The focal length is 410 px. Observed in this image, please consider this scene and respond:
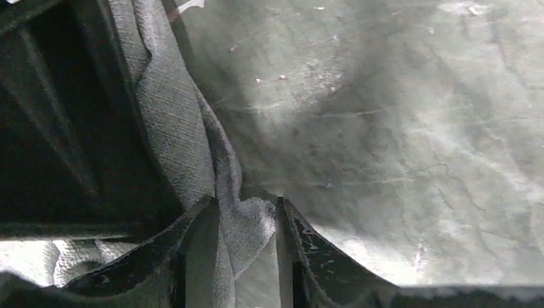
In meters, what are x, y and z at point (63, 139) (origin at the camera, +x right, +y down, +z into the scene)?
(-0.048, -0.003, 0.094)

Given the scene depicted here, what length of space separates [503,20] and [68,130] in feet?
0.351

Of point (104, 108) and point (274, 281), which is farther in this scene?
point (274, 281)

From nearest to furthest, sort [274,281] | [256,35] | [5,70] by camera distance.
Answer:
1. [5,70]
2. [256,35]
3. [274,281]

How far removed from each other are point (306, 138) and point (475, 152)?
0.050 meters

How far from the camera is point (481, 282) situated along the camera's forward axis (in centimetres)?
13.0

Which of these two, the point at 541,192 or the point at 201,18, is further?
the point at 201,18

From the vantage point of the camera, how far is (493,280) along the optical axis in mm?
128

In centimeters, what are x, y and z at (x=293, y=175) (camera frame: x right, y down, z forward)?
(0.7, 0.8, 14.5)

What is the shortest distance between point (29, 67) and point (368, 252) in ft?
0.381

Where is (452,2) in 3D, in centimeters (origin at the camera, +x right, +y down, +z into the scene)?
(4.5, -3.8, 10.3)

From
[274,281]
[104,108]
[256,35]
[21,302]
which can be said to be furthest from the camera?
[274,281]

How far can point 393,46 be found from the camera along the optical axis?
0.114 meters

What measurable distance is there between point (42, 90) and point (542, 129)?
0.394 feet

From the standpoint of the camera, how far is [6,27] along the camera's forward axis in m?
0.072

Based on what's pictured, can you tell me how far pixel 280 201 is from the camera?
13.9 centimetres

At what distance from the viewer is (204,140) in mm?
144

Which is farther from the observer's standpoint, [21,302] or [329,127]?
[329,127]

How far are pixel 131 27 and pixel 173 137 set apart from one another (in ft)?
0.121

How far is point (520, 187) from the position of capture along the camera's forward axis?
114 mm

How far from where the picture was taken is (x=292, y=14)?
0.402ft

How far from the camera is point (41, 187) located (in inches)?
3.53

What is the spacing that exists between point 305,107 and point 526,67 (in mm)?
61
